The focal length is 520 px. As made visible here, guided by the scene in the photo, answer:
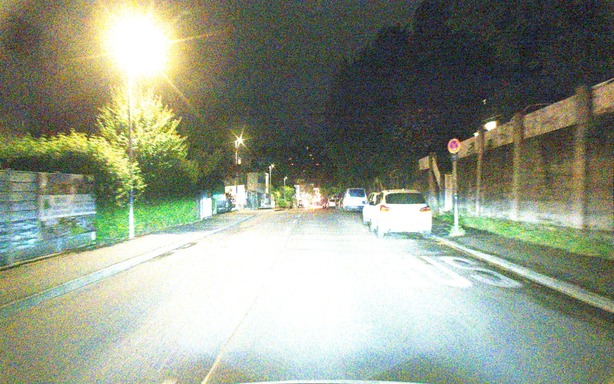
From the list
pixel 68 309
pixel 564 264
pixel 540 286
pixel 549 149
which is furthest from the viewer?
pixel 549 149

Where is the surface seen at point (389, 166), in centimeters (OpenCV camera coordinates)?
(583, -161, 3888)

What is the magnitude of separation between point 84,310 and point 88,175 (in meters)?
8.01

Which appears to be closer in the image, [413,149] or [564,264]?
[564,264]

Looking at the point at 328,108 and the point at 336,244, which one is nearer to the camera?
the point at 336,244

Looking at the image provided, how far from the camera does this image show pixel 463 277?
9.06m

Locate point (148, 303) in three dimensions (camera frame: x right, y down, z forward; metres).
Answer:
(-2.31, 1.54, 7.29)

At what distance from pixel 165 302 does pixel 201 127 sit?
22.2 metres

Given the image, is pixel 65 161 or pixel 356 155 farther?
pixel 356 155

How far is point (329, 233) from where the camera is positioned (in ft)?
60.1

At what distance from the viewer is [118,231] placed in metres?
16.1

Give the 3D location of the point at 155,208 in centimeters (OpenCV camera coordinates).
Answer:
(-586, 70, 1927)

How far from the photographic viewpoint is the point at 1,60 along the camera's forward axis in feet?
76.3

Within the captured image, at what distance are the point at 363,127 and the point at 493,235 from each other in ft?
95.3

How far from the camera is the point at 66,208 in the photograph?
42.3 feet

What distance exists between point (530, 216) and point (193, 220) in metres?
16.3

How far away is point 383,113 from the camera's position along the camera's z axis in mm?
41121

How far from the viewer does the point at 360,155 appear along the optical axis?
49.9 m

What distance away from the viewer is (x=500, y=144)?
56.6ft

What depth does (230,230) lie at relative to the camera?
21334mm

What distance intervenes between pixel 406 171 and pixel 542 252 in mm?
22664

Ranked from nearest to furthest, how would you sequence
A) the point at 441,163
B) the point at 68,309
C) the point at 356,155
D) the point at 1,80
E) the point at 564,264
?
the point at 68,309 < the point at 564,264 < the point at 1,80 < the point at 441,163 < the point at 356,155

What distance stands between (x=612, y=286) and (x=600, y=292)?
0.27 metres
